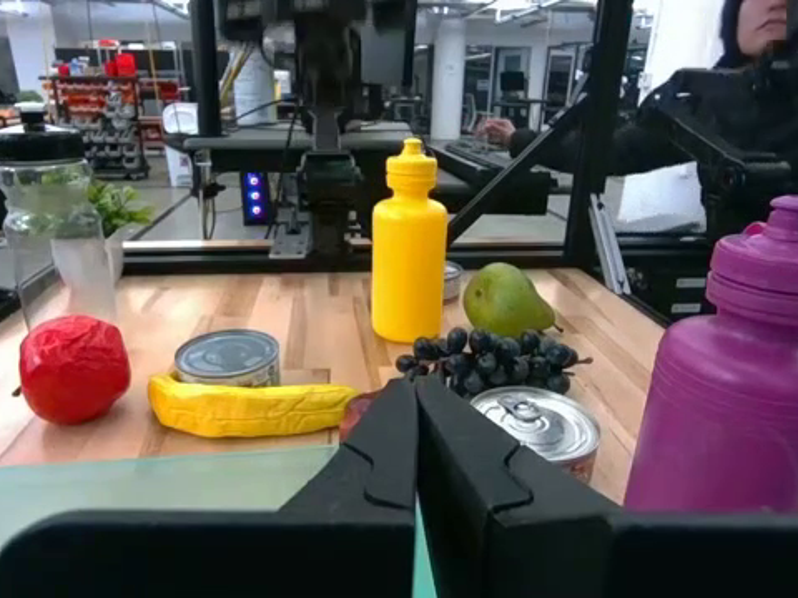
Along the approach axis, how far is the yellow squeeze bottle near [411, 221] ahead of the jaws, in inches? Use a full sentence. The axial distance from the jaws to the yellow squeeze bottle near [411, 221] is 15.5 in.
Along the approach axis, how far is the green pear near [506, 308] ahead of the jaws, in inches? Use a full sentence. The axial distance from the jaws to the green pear near [506, 308] is 15.6 in.
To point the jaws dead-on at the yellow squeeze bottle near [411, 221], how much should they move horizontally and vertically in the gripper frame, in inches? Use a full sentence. In the gripper frame, pointing the fingers straight at the yellow squeeze bottle near [411, 221] calls for a shift of 1.2 in right and 1.6 in down.
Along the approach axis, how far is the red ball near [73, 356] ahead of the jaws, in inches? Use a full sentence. The axial distance from the jaws to the red ball near [73, 356] is 9.7 in.
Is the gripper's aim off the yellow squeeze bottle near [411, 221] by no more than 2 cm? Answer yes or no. No
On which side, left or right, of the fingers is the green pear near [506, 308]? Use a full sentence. The side of the gripper that the green pear near [506, 308] is on is the right.
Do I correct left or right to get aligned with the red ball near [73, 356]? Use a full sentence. To reach the red ball near [73, 356], the hand has to go left.
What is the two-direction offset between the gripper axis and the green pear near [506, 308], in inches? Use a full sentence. The alignment correction needed for the green pear near [506, 308] in the tool frame is 4.9 in right and 5.0 in down.
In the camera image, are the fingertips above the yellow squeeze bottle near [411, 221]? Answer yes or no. No.
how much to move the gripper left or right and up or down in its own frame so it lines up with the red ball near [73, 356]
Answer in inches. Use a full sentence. To line the gripper up with the red ball near [73, 356] in its own frame, it should move 8.6 in left and 4.3 in down.
